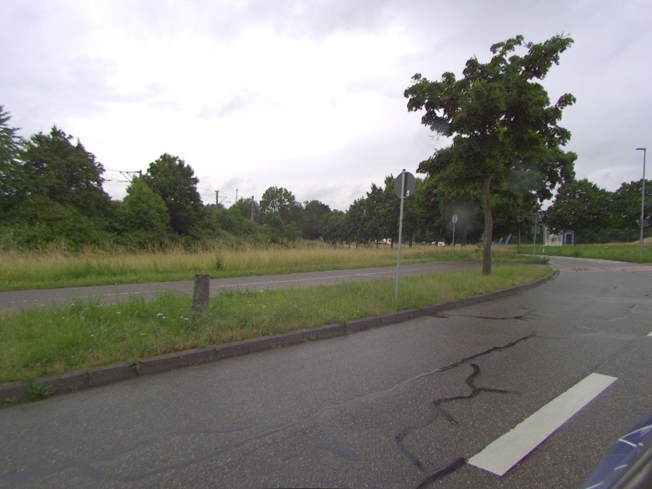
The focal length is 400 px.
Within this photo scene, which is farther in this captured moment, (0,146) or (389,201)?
(389,201)

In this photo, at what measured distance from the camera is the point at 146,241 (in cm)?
3705

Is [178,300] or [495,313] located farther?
[495,313]

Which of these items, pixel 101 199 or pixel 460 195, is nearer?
pixel 460 195

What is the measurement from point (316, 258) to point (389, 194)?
53210 millimetres

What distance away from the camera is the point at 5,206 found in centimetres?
3118

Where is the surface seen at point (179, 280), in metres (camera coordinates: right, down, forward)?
(-4.19, 1.01, 11.36)

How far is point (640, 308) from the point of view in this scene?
31.6 ft

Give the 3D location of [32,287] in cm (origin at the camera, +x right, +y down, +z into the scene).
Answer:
(-680, 97, 906)

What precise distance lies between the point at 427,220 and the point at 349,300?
4194 centimetres

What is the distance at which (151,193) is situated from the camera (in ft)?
128

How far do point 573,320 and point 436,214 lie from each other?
39372 mm

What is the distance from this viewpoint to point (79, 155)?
36000 millimetres

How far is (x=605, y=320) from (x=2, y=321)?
10.2 m

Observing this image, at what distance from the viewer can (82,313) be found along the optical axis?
5.82m

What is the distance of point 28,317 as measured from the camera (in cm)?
552

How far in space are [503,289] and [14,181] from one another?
3567cm

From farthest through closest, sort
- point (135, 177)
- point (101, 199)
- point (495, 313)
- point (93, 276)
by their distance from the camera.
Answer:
point (135, 177)
point (101, 199)
point (93, 276)
point (495, 313)

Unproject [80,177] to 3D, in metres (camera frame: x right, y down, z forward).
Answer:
(-21.32, -5.58, 33.98)

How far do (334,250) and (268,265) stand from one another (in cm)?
463

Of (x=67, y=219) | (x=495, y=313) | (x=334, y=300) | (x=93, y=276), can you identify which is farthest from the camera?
(x=67, y=219)

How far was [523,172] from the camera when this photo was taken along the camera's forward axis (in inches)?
1235

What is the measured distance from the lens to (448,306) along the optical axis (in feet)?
31.6
